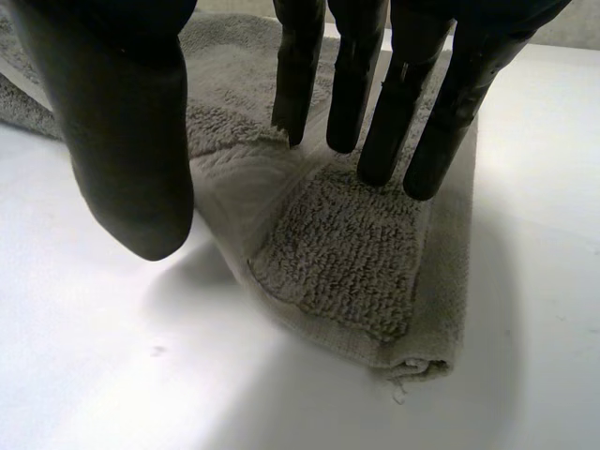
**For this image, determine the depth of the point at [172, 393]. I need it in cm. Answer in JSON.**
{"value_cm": 9.6}

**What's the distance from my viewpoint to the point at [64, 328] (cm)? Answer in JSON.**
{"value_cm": 11.1}

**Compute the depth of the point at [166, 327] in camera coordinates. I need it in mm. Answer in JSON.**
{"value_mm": 110}

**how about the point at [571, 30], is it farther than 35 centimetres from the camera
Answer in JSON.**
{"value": true}

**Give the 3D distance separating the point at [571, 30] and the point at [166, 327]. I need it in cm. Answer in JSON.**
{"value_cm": 66.4}

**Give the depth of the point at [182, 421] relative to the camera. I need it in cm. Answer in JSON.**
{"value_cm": 9.1}

